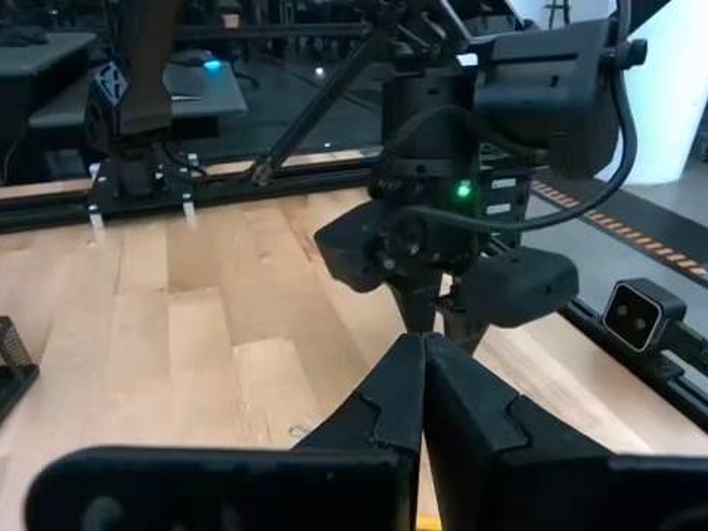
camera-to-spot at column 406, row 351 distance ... 4 inches
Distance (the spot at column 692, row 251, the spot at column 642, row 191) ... 32 inches
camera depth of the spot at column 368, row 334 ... 16 inches
